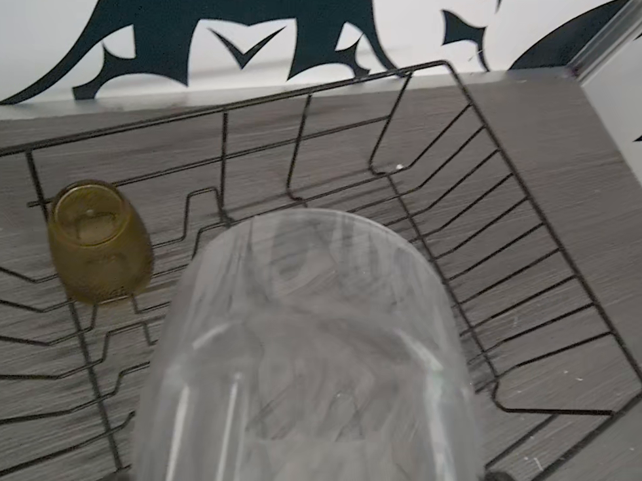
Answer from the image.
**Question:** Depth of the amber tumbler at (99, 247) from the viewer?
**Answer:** Its depth is about 28.8 centimeters.

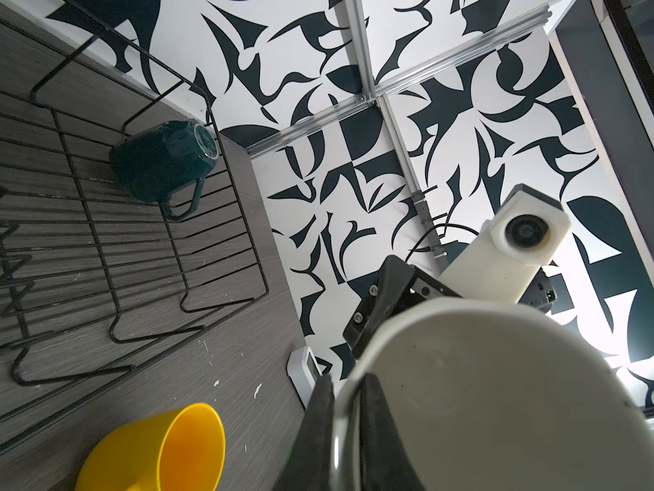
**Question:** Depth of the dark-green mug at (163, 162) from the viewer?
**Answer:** Its depth is about 36.0 centimeters.

